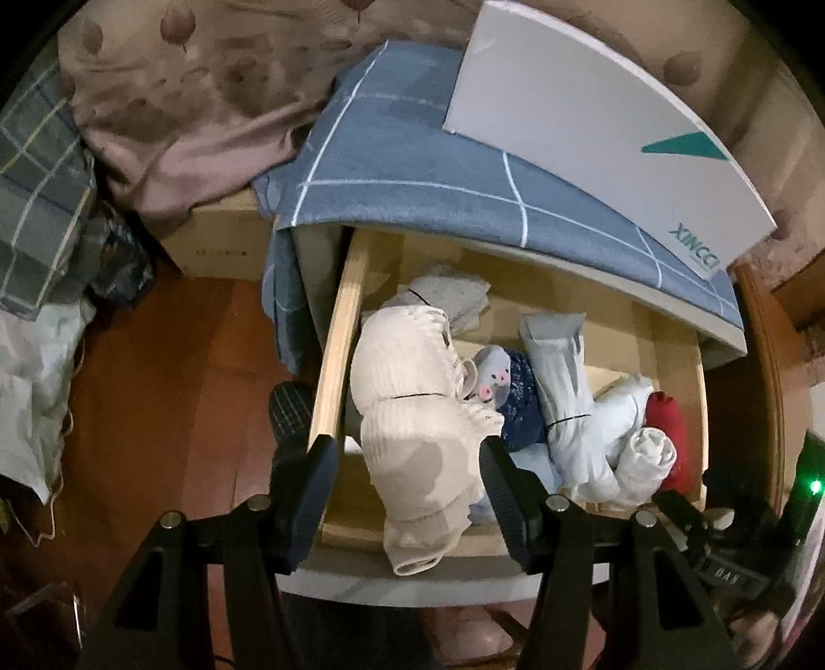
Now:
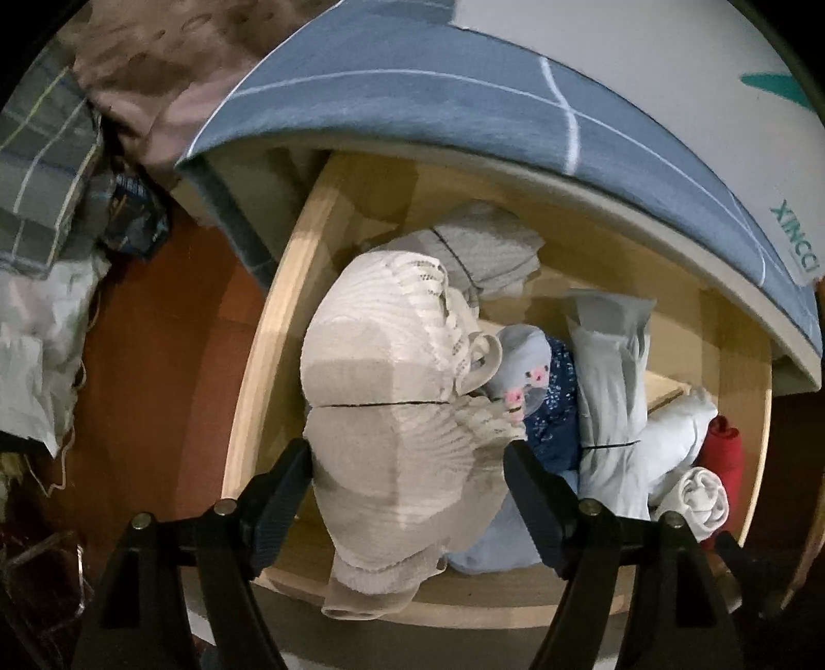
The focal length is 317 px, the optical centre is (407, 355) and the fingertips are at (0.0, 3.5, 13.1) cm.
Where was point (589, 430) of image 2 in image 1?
[549, 410]
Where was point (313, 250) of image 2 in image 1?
[358, 296]
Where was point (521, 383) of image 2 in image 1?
[489, 383]
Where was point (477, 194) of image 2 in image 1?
[440, 256]
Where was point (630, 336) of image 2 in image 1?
[568, 338]
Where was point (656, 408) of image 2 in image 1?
[602, 394]
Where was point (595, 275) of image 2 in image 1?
[536, 300]
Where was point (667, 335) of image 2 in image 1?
[600, 336]
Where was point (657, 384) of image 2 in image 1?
[600, 376]
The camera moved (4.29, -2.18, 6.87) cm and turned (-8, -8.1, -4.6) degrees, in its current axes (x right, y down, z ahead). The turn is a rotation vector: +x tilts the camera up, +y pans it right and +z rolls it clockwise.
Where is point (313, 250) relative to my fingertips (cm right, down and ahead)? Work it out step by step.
In image 1: (358, 296)
Lens distortion: small
Without the rotation = (358, 296) rotated by (8, 8.1, 4.6) degrees = (409, 247)
Shift in x = 409 - 313 = 96 px
Pixels from centre = 409 - 407 = 2 px
Depth = (focal length × move right - pixels from centre × move ahead) / shift = (317 × 4.29 - 2 × 6.87) / 96 = (1359.93 - 13.74) / 96 = 1346.19 / 96 = 14.0 cm
Right of the camera ≈ -4.5 cm
Down from the camera ≈ -5.0 cm
Offset = (right, down, depth) - fingertips = (-4.5, -5.0, 14.0) - (0.0, 3.5, 13.1) = (-4.5, -8.5, 0.9) cm
Between the fingers? no
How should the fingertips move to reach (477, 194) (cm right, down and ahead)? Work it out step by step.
In image 1: (440, 256)
Lens distortion: too large to triangulate
Depth by eye ≈ 21.9 cm
Right of the camera ≈ 5.5 cm
Down from the camera ≈ -12.5 cm
Offset = (right, down, depth) - fingertips = (5.5, -12.5, 21.9) - (0.0, 3.5, 13.1) = (5.5, -16.0, 8.8) cm
Between the fingers? no
